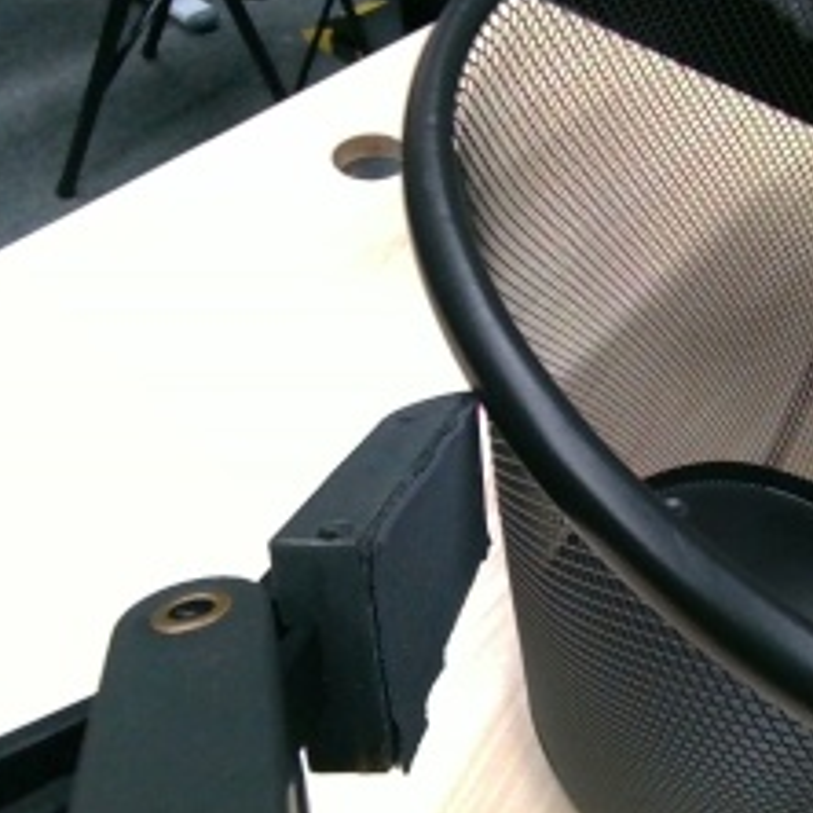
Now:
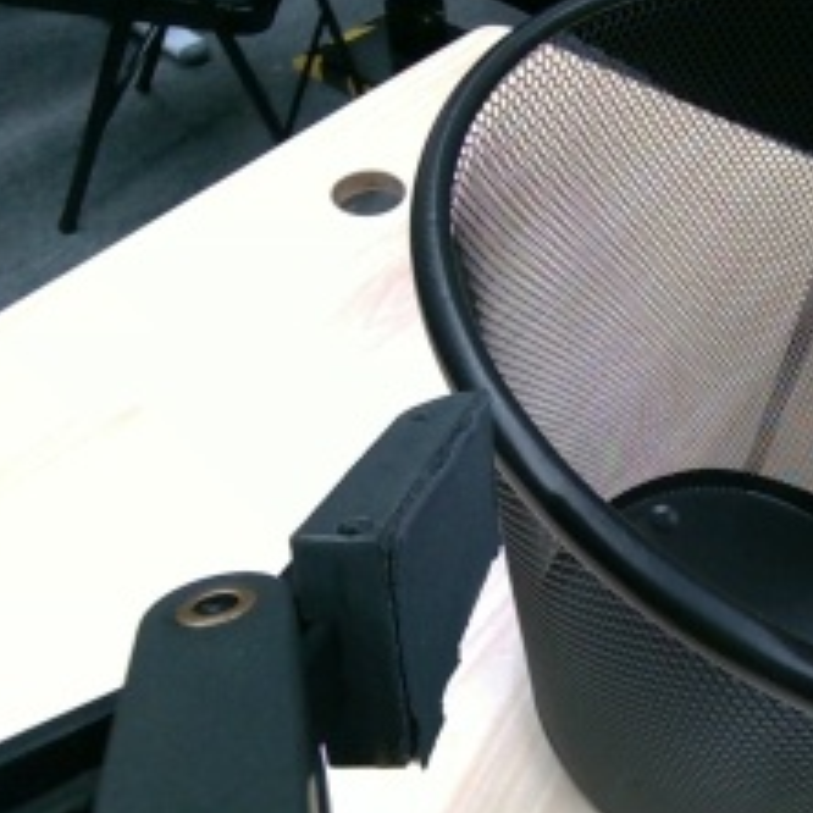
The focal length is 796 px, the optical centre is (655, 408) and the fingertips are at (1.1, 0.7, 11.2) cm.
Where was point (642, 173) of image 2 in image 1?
[660, 143]
